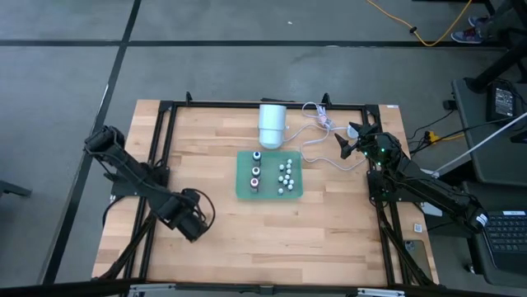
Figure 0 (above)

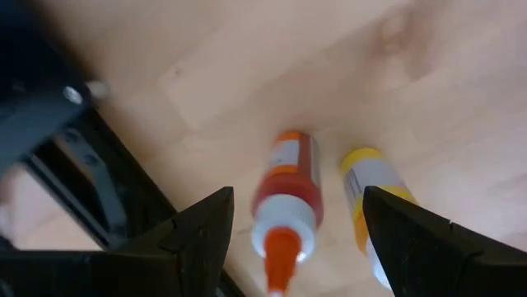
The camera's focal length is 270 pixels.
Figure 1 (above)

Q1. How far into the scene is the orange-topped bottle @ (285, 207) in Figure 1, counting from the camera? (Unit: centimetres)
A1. about 11.1 centimeters

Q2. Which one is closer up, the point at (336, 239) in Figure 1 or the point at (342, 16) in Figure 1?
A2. the point at (342, 16) in Figure 1

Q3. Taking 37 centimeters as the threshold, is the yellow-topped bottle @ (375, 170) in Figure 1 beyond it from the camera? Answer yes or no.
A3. no

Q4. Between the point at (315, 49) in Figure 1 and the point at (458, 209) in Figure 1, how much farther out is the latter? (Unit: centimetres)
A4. about 3.0 centimeters

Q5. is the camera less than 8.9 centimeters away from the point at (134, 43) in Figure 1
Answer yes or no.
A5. no

